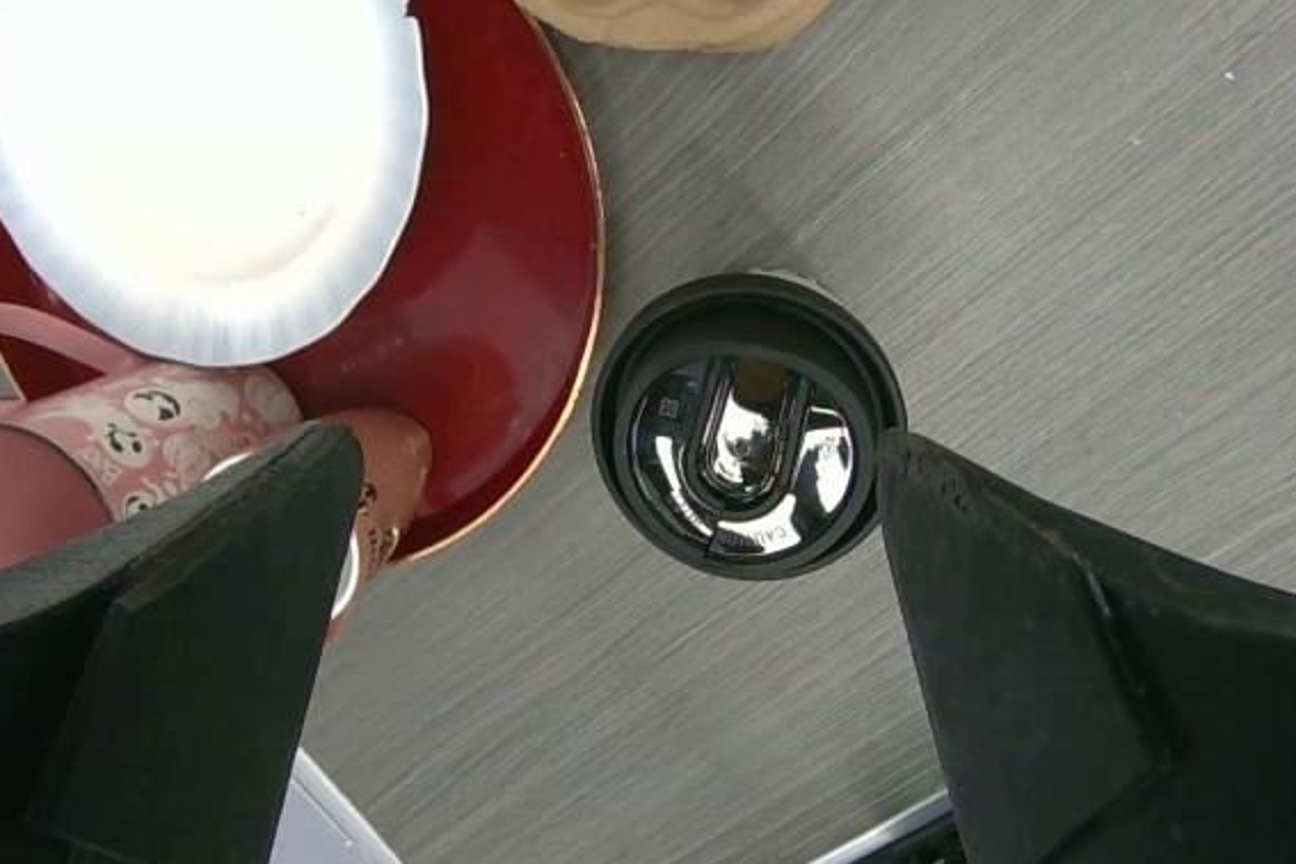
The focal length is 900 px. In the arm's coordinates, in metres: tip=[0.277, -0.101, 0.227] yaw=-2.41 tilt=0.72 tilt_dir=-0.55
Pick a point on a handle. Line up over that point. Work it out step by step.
Handle: pixel (49, 328)
Going straight down, the gripper lands at: (698, 337)
Gap right in the picture ≈ -0.274 m
Gap up in the picture ≈ -0.023 m
Picture right, in the arm's axes = (cos(yaw), sin(yaw)) = (cos(-2.41), sin(-2.41)) = (-0.744, -0.668)
Picture up, in the arm's axes = (-sin(yaw), cos(yaw)) = (0.668, -0.744)
Move = gap right · picture right + gap up · picture up = -0.274 · (-0.744, -0.668) + (-0.023) · (0.668, -0.744) = (0.188, 0.200) m
New position = tip + move = (0.277, -0.101) + (0.188, 0.200) = (0.465, 0.099) m
Distance to move = √(0.188² + 0.200²) = 0.274 m
Lined up already (within 0.02 m)? 0.274 ≥ 0.02, so no
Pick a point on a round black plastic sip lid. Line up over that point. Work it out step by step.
Round black plastic sip lid: pixel (748, 426)
Going straight down, the gripper lands at: (698, 337)
Gap right in the picture ≈ 0.013 m
Gap up in the picture ≈ -0.024 m
Picture right, in the arm's axes = (cos(yaw), sin(yaw)) = (cos(-2.41), sin(-2.41)) = (-0.744, -0.668)
Picture up, in the arm's axes = (-sin(yaw), cos(yaw)) = (0.668, -0.744)
Move = gap right · picture right + gap up · picture up = 0.013 · (-0.744, -0.668) + (-0.024) · (0.668, -0.744) = (-0.026, 0.009) m
New position = tip + move = (0.277, -0.101) + (-0.026, 0.009) = (0.251, -0.092) m
Distance to move = √((-0.026)² + 0.009²) = 0.028 m
Lined up already (within 0.02 m)? 0.028 ≥ 0.02, so no
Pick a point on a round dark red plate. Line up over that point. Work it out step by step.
Round dark red plate: pixel (508, 236)
Going straight down, the gripper lands at: (698, 337)
Gap right in the picture ≈ -0.098 m
Gap up in the picture ≈ 0.013 m
Picture right, in the arm's axes = (cos(yaw), sin(yaw)) = (cos(-2.41), sin(-2.41)) = (-0.744, -0.668)
Picture up, in the arm's axes = (-sin(yaw), cos(yaw)) = (0.668, -0.744)
Move = gap right · picture right + gap up · picture up = -0.098 · (-0.744, -0.668) + 0.013 · (0.668, -0.744) = (0.082, 0.056) m
New position = tip + move = (0.277, -0.101) + (0.082, 0.056) = (0.359, -0.045) m
Distance to move = √(0.082² + 0.056²) = 0.099 m
Lined up already (within 0.02 m)? 0.099 ≥ 0.02, so no
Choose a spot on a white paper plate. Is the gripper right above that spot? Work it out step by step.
White paper plate: pixel (190, 76)
Going straight down, the gripper lands at: (698, 337)
Gap right in the picture ≈ -0.230 m
Gap up in the picture ≈ 0.078 m
Picture right, in the arm's axes = (cos(yaw), sin(yaw)) = (cos(-2.41), sin(-2.41)) = (-0.744, -0.668)
Picture up, in the arm's axes = (-sin(yaw), cos(yaw)) = (0.668, -0.744)
Move = gap right · picture right + gap up · picture up = -0.230 · (-0.744, -0.668) + 0.078 · (0.668, -0.744) = (0.223, 0.096) m
New position = tip + move = (0.277, -0.101) + (0.223, 0.096) = (0.500, -0.005) m
Distance to move = √(0.223² + 0.096²) = 0.243 m
Lined up (within 0.02 m)? 0.243 ≥ 0.02, so no
